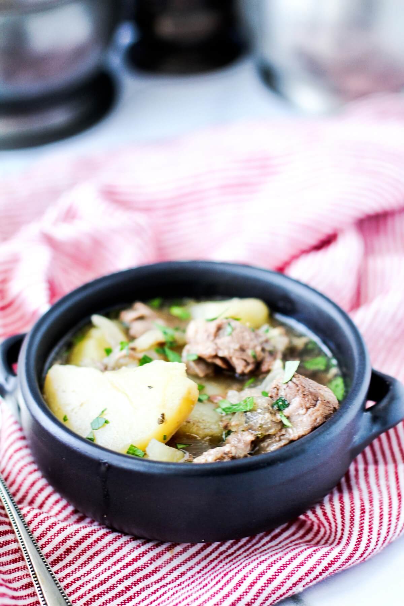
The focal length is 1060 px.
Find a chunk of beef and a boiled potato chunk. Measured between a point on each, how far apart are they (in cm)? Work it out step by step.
Chunk of beef: pixel (270, 418), depth: about 39.7 cm
Boiled potato chunk: pixel (122, 401), depth: about 39.7 cm
Offset in the image plane: about 5.5 cm
Depth offset = 39.7 - 39.7 = 0.0 cm
Straight-line distance = sqrt(offset in the image plane^2 + depth offset^2) = sqrt(5.5^2 + 0.0^2) = 5.5 cm
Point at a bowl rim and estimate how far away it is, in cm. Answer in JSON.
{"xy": [187, 469], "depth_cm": 36.5}
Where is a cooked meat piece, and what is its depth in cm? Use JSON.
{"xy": [232, 345], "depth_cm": 42.9}
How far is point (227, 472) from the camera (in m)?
0.367
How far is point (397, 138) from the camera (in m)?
0.580
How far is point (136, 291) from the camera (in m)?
0.480
